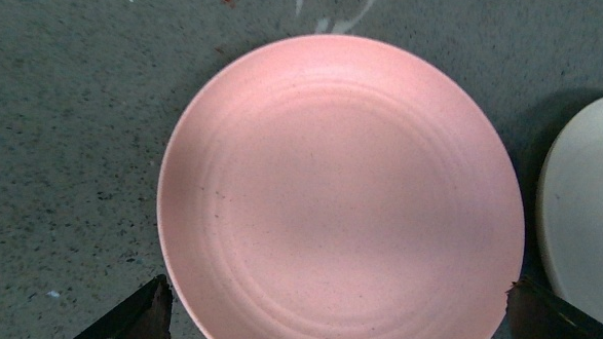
How much space is there between your fingertips and the pink plate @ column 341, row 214?
[a] 5.3 centimetres
[b] 9.3 centimetres
[c] 16.4 centimetres
[d] 3.0 centimetres
[c] 16.4 centimetres

